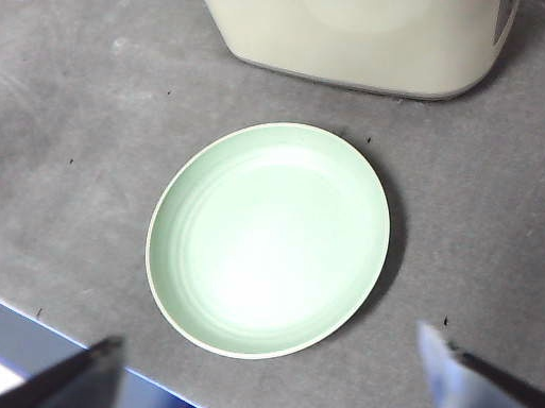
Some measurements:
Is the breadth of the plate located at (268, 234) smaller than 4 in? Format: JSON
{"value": false}
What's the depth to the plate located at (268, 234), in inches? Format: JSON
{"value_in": 15.5}
